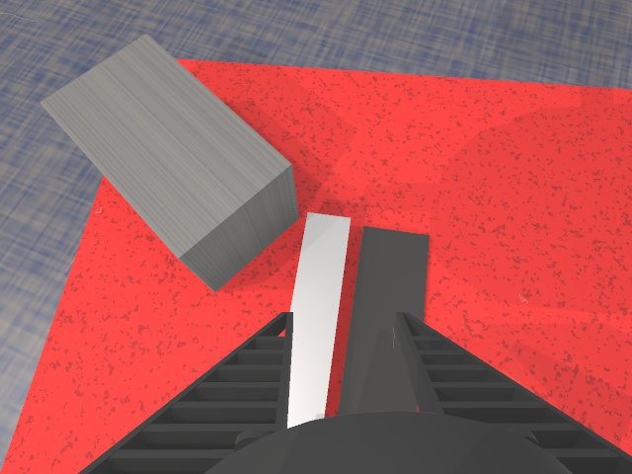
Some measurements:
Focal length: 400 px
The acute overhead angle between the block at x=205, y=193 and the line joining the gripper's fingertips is 46 deg.
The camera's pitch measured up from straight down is 22 deg.
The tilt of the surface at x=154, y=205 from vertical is 90 deg.
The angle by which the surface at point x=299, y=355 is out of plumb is 90 deg.
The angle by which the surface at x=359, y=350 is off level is 0 deg.
